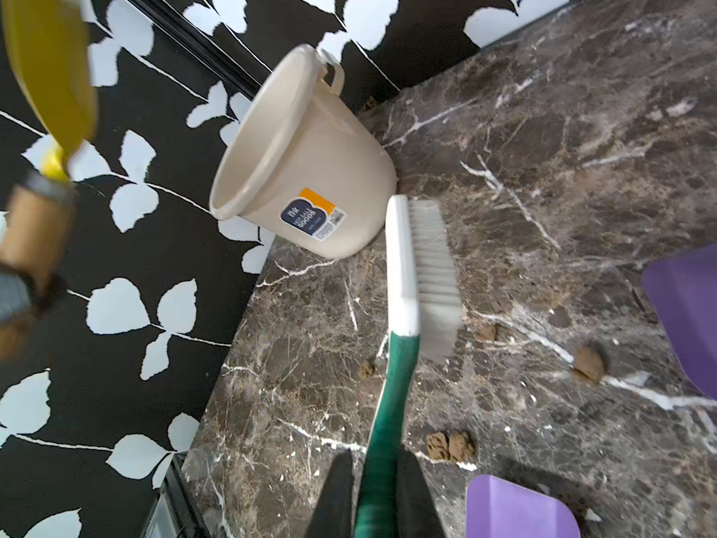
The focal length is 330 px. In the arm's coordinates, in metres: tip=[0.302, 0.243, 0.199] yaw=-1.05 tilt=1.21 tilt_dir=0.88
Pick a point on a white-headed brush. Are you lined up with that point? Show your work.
White-headed brush: pixel (415, 261)
Going straight down, the gripper lands at: (373, 465)
Error right in the image ≈ 0.009 m
Error up in the image ≈ 0.073 m
Image right, in the arm's axes = (cos(yaw), sin(yaw)) = (cos(-1.05), sin(-1.05)) = (0.498, -0.867)
Image up, in the arm's axes = (-sin(yaw), cos(yaw)) = (0.867, 0.498)
Move = error right × image right + error up × image up = 0.009 × (0.498, -0.867) + 0.073 × (0.867, 0.498) = (0.068, 0.029) m
New position = tip + move = (0.302, 0.243) + (0.068, 0.029) = (0.370, 0.272) m
Distance to move = √(0.068² + 0.029²) = 0.074 m
Lined up (within 0.02 m)? 0.074 ≥ 0.02, so no
